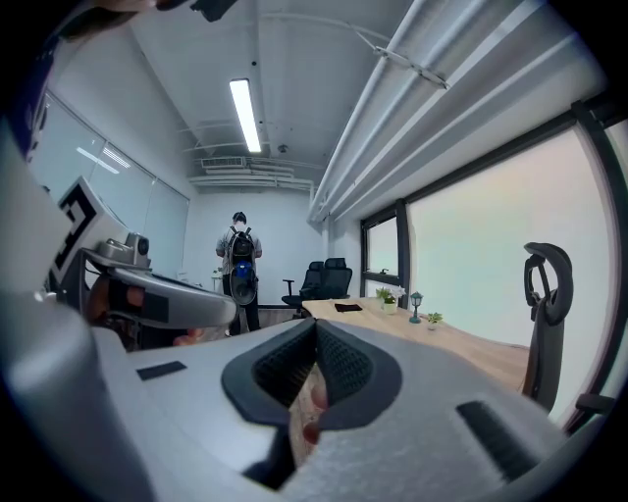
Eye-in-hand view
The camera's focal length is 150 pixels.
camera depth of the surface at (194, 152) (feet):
7.6
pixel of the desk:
(432, 338)
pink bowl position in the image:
not in the image
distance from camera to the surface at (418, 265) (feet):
4.2
